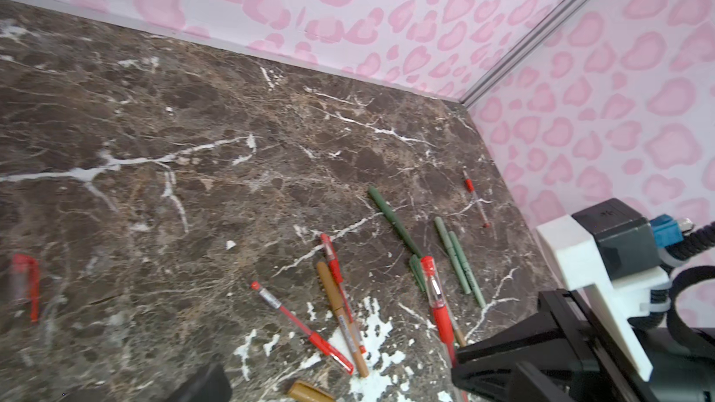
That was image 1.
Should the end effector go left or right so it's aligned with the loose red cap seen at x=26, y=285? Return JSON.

{"value": "left"}

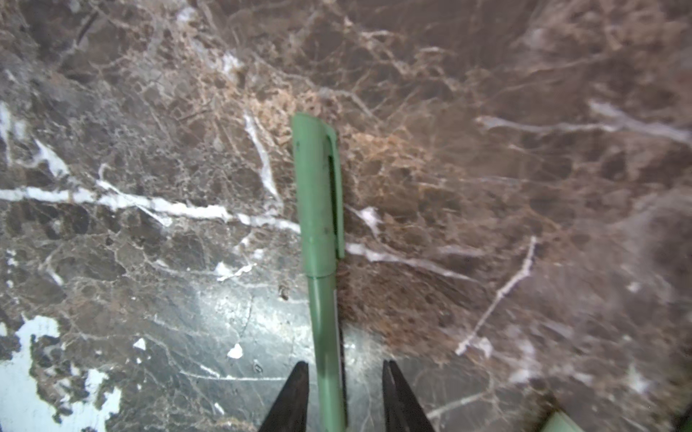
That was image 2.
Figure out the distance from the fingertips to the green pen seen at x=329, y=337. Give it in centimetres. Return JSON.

{"value_cm": 0.9}

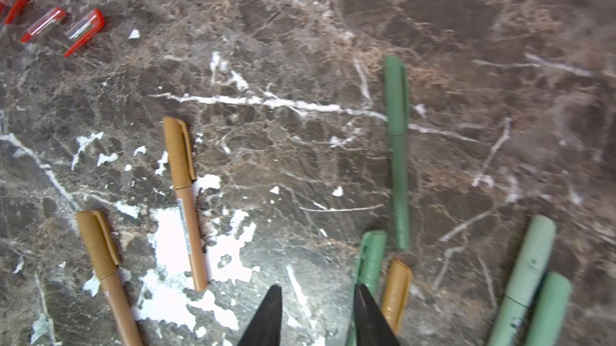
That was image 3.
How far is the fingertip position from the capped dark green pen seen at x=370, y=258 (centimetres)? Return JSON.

{"value_cm": 9.1}

